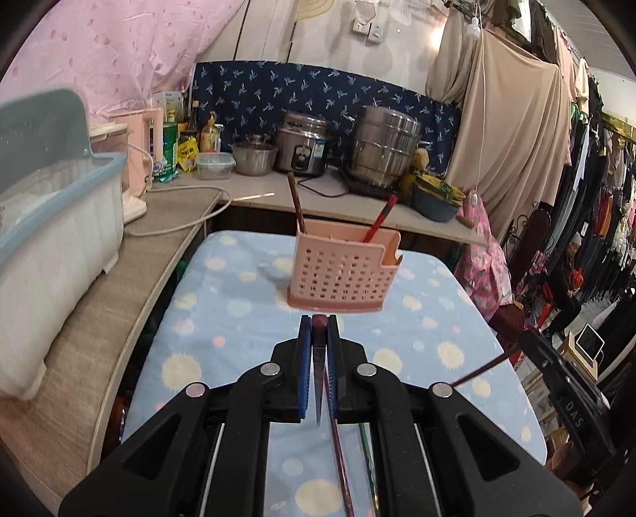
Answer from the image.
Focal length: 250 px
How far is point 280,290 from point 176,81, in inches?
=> roughly 43.5 in
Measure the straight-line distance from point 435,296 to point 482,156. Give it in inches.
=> roughly 42.2 in
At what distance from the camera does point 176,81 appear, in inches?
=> roughly 30.3 in
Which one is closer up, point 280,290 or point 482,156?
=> point 280,290
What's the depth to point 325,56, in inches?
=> roughly 38.3 in
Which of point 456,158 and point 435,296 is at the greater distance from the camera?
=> point 456,158
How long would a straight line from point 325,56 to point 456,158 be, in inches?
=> roughly 35.3 in
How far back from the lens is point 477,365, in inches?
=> roughly 14.5 in
